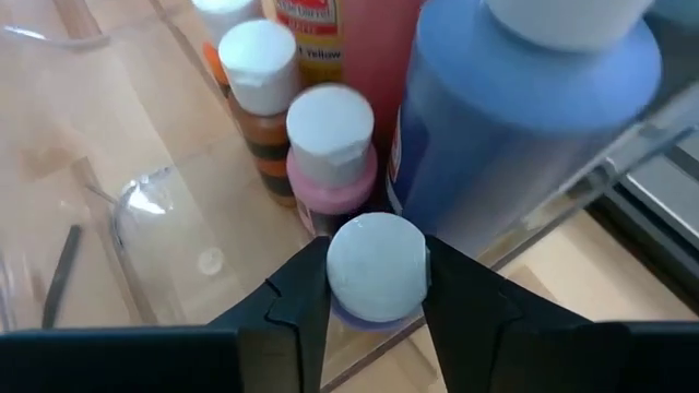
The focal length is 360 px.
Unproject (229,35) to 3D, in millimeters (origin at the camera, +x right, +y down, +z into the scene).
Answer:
(-41, -55, 123)

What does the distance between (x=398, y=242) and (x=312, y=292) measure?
0.090 feet

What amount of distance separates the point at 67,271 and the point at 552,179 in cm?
23.0

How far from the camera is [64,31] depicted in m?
0.269

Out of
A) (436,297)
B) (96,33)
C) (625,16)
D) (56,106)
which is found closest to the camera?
(625,16)

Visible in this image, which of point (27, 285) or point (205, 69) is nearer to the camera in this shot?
point (27, 285)

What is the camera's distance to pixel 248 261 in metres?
0.191

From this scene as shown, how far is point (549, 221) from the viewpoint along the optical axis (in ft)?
0.662

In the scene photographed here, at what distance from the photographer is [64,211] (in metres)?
0.204

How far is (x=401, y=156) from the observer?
4.01 inches

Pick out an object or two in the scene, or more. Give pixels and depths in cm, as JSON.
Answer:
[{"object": "pink bottle", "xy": [331, 147], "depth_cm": 10.3}, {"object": "white-capped purple bottle", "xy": [376, 268], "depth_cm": 8.7}]

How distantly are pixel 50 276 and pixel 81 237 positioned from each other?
2.4 cm

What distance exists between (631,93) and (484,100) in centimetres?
2.7

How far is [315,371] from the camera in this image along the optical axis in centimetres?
7.6

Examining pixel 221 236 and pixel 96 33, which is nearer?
pixel 221 236

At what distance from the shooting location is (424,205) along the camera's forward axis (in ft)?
0.347

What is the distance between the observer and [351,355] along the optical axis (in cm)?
17.1

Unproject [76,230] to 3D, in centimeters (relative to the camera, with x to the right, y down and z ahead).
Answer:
(-15.3, 2.1, 19.9)
